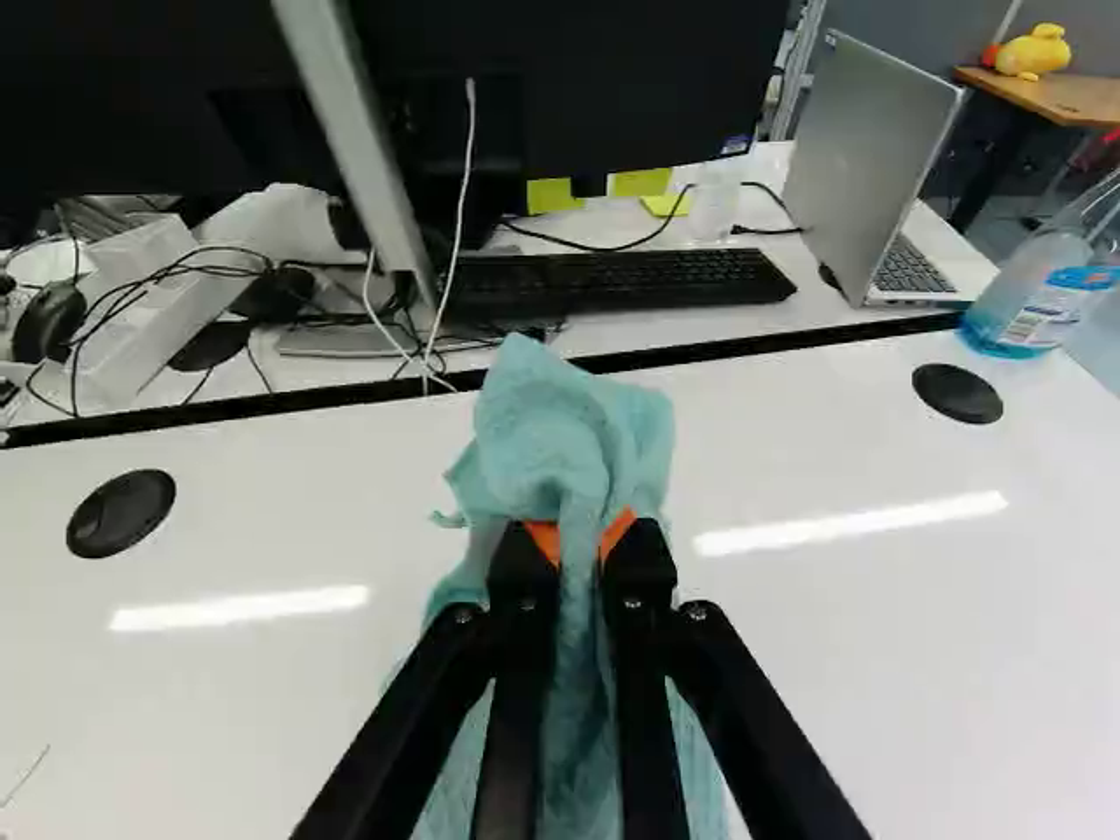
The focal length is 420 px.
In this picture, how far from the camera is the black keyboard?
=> 516 millimetres
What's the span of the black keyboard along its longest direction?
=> 418 millimetres
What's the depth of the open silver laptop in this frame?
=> 459 millimetres
